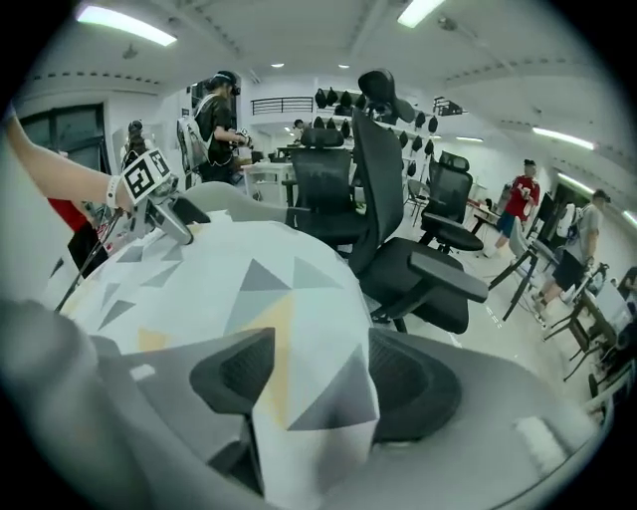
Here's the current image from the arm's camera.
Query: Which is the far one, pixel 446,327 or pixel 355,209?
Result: The farther one is pixel 355,209.
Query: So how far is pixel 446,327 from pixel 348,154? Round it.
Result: It comes to 135 centimetres.
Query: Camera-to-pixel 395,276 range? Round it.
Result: That's 57 centimetres.
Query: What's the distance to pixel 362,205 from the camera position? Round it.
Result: The depth is 127 centimetres.
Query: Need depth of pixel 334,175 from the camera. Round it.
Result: Approximately 115 centimetres.
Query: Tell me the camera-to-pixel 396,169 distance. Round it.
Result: It's about 60 centimetres away.
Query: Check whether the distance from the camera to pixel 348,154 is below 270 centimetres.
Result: Yes.
